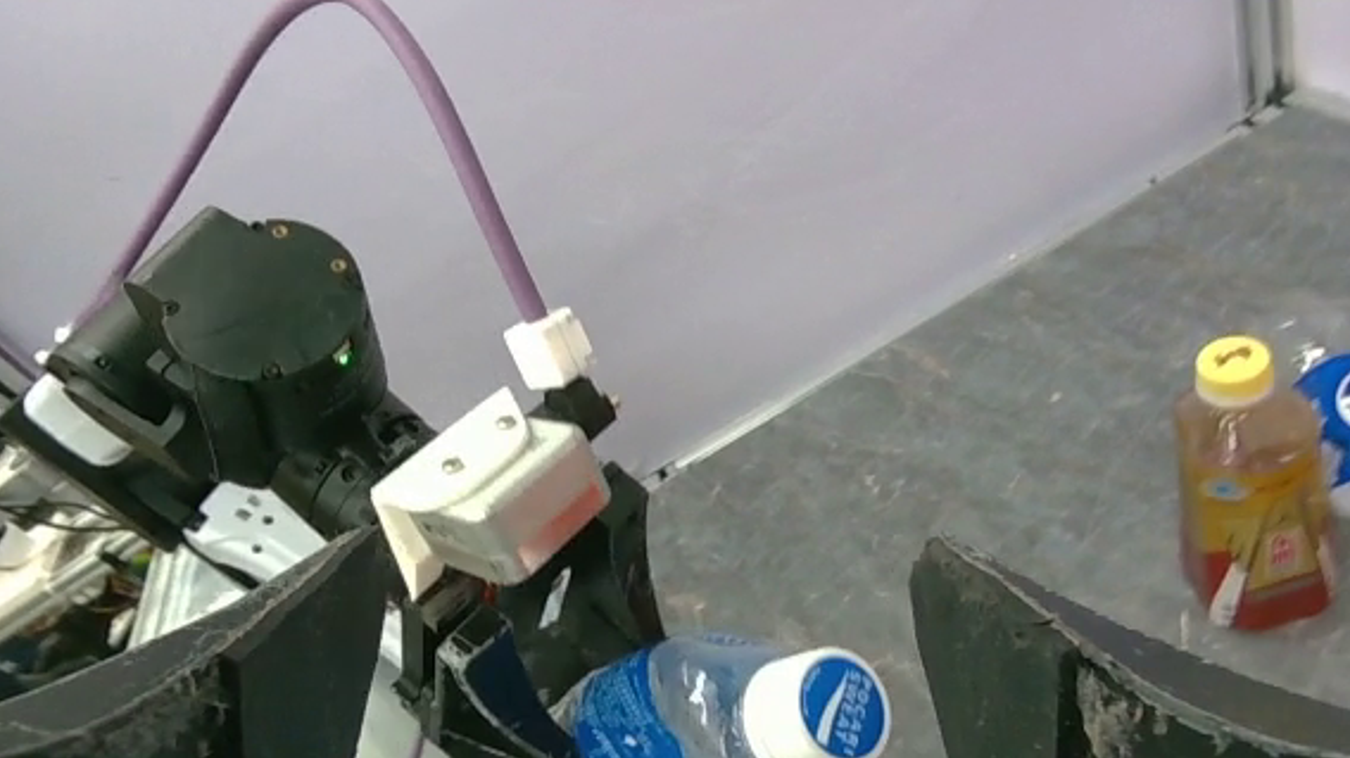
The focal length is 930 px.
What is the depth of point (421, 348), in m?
0.790
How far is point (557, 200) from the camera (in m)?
0.747
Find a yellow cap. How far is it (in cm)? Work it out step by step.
Position in the image: (1232, 369)
Endpoints: (1234, 336), (1234, 405)
Size in pixels = 405 - 336 = 69 px
Actual size ~ 3.2 cm
Distance from the camera = focal length * actual size / size in pixels = 930 * 3.2 / 69 = 43.1 cm
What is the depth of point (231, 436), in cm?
29.1
